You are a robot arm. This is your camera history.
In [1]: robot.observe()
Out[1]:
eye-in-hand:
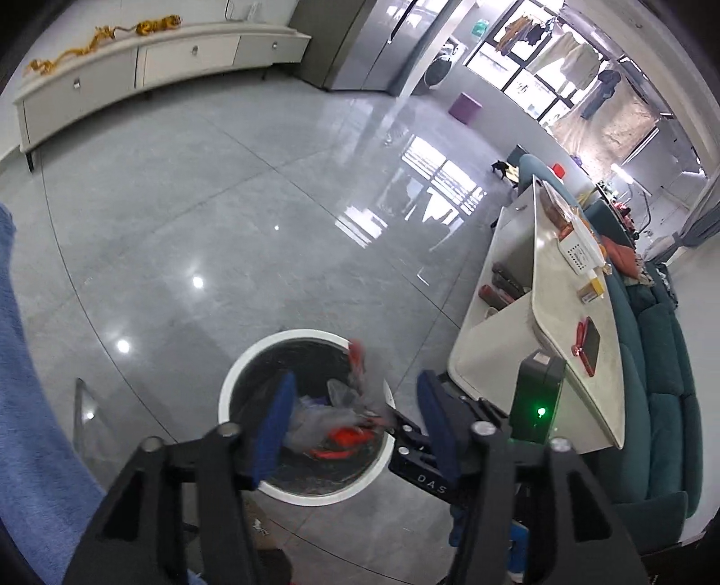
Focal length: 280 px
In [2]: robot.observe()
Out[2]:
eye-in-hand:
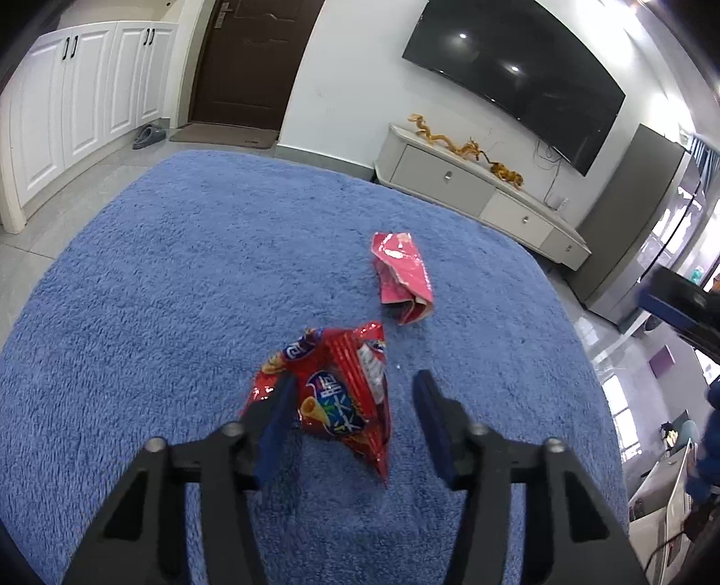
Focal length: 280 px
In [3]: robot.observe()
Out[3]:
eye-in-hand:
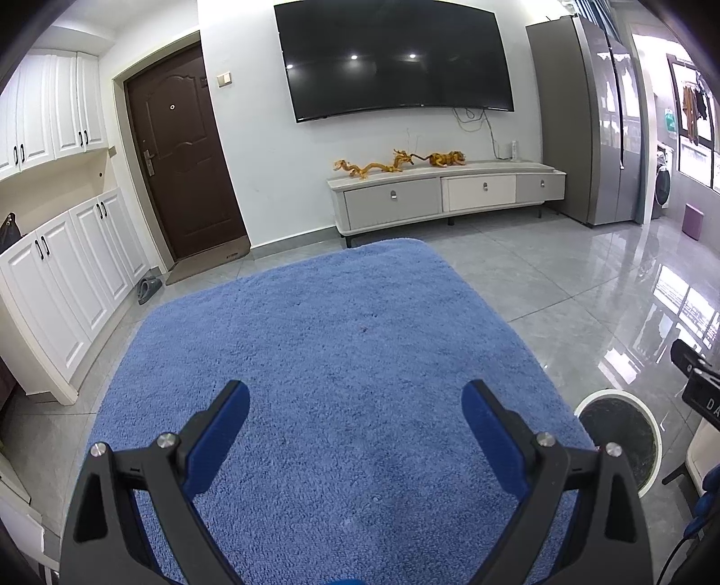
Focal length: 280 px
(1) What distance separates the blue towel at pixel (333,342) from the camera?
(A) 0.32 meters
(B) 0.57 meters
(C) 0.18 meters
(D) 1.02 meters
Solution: (A) 0.32 meters
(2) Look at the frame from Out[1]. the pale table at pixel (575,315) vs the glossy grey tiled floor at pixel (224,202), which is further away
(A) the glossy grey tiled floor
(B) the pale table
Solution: (A) the glossy grey tiled floor
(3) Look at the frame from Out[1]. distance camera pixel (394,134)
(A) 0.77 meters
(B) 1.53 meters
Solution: (B) 1.53 meters
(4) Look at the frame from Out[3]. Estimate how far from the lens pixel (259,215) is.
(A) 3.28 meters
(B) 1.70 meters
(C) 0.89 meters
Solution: (B) 1.70 meters
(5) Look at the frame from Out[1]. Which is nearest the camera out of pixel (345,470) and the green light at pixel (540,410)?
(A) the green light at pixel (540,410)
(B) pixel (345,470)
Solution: (A) the green light at pixel (540,410)
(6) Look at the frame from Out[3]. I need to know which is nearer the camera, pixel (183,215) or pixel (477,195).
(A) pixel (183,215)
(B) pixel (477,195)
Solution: (B) pixel (477,195)
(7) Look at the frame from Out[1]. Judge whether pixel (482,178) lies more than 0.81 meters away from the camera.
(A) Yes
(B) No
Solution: (A) Yes
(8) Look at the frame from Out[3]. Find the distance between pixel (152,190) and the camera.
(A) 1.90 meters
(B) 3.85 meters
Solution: (A) 1.90 meters
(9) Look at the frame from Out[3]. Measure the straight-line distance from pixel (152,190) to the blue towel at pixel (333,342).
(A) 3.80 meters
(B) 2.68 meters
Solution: (B) 2.68 meters
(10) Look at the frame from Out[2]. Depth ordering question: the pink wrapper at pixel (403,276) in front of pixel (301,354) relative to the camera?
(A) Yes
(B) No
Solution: (B) No
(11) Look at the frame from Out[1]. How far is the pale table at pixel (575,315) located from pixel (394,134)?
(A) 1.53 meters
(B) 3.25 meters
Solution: (A) 1.53 meters
